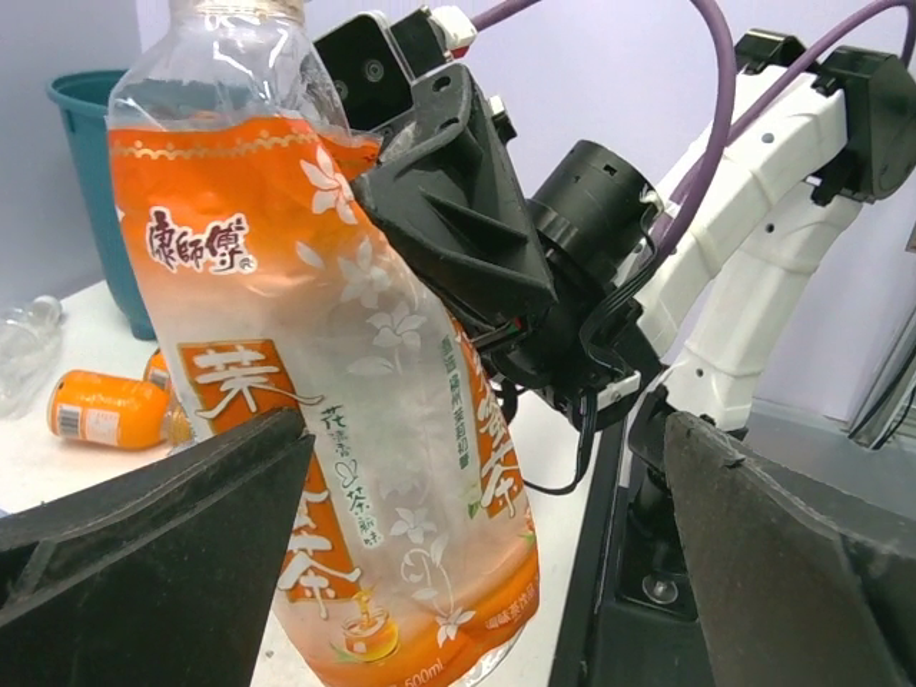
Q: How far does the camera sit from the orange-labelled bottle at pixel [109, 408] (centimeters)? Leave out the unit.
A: 55.0
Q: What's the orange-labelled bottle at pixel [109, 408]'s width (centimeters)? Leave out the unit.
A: 6.2
